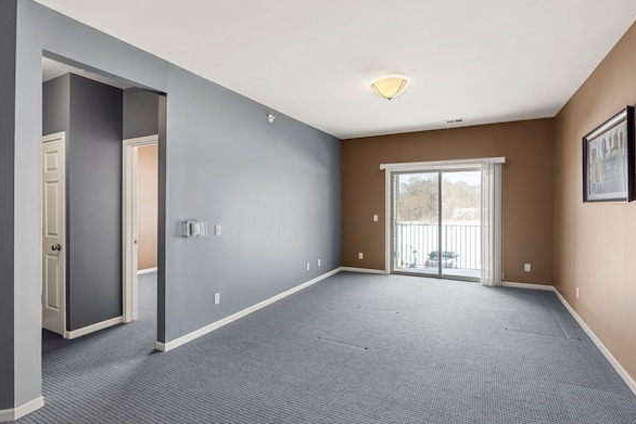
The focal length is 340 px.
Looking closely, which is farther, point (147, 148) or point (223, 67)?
point (147, 148)

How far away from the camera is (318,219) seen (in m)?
6.05

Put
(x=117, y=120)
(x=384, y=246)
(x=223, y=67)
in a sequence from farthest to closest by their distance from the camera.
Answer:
1. (x=384, y=246)
2. (x=117, y=120)
3. (x=223, y=67)

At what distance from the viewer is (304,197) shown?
5.60 meters

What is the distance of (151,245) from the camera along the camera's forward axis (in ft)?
22.9

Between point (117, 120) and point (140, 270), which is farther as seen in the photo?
point (140, 270)

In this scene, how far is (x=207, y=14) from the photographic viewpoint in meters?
2.42

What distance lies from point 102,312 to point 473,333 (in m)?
4.03

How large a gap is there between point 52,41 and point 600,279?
4.85 meters

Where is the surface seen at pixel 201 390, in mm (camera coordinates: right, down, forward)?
(-848, 1304, 2541)

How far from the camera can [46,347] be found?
3.36m

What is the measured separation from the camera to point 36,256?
7.67ft

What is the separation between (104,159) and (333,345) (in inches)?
126

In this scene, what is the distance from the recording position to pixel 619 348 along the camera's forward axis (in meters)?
2.70

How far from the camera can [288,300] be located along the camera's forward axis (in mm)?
4827

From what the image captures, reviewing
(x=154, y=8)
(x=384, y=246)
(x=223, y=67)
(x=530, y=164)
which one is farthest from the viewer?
(x=384, y=246)

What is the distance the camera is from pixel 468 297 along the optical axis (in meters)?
4.91

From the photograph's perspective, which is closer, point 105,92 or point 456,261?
point 105,92

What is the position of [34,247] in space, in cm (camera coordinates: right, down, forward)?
(-188, 24, 232)

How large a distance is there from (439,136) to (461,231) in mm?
1746

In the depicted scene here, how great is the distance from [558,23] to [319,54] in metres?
1.86

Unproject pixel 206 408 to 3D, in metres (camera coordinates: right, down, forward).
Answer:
(-0.74, 1.31, 2.33)

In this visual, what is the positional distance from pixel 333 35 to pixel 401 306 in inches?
133
